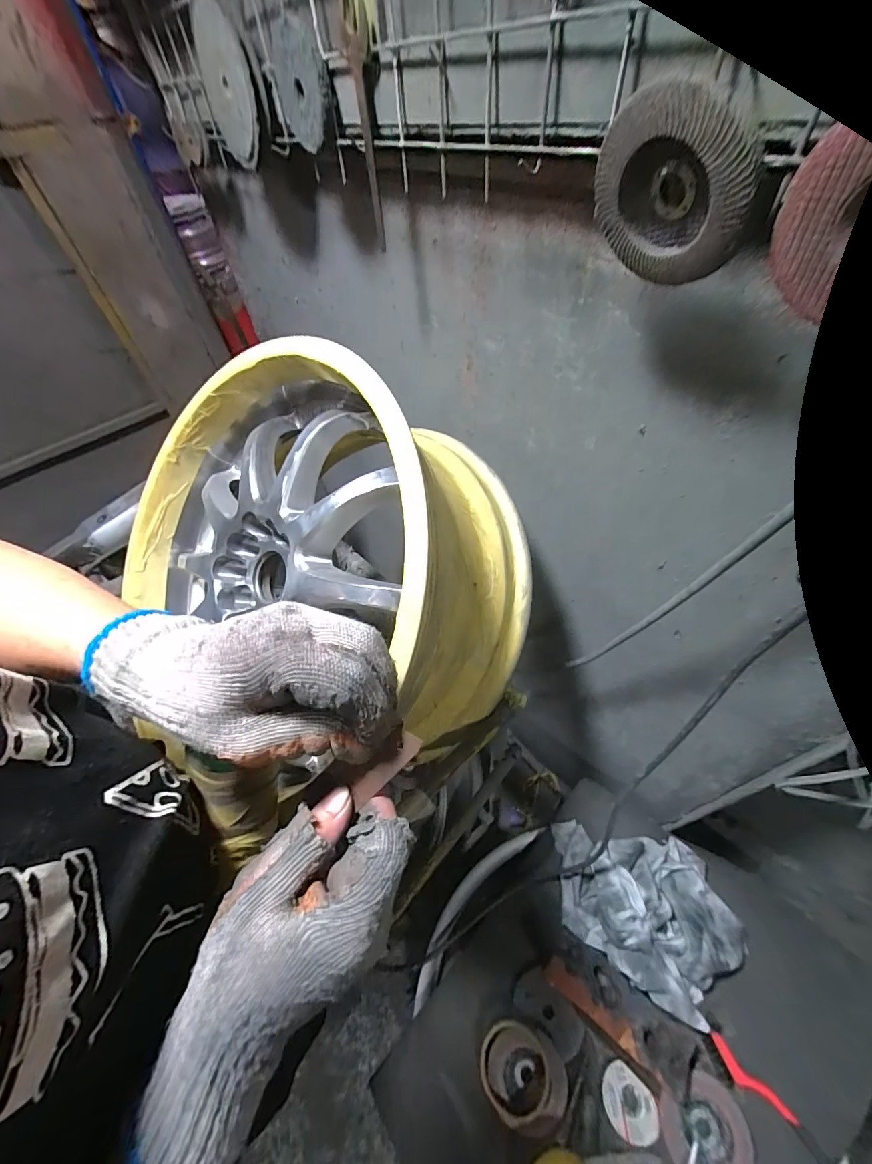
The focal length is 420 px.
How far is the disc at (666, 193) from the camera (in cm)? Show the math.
Opposite edges: (677, 76), (677, 285)
Physical size ≈ 11.7 cm
Size in the image = 285 - 76 = 209 px
Distance = focal length × physical size / size in the image = 420 × 11.7 / 209 = 23.5 cm
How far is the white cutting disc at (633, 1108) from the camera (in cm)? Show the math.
Opposite edges: (613, 1060), (648, 1147)
Physical size ≈ 11.1 cm
Size in the image = √((648 - 613)² + (1147 - 1060)²) = 94 px
Distance = focal length × physical size / size in the image = 420 × 11.1 / 94 = 49.6 cm
